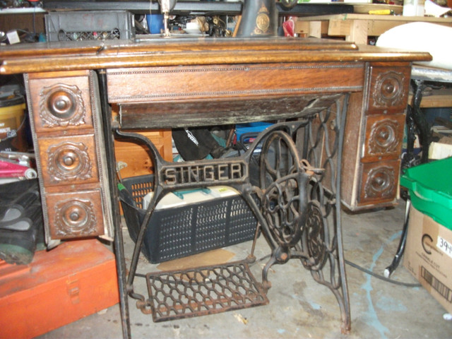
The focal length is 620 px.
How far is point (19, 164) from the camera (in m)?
1.765
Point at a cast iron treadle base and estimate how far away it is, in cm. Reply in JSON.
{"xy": [203, 292], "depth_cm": 167.3}
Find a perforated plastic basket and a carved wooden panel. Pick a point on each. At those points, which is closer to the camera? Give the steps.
Perforated plastic basket: pixel (187, 224), depth ≈ 179.0 cm
Carved wooden panel: pixel (230, 81), depth ≈ 125.1 cm
Comparison: 125.1 < 179.0
Answer: carved wooden panel
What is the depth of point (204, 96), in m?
1.247
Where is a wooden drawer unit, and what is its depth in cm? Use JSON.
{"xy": [69, 154], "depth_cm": 123.5}
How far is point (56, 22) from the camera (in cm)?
175.5
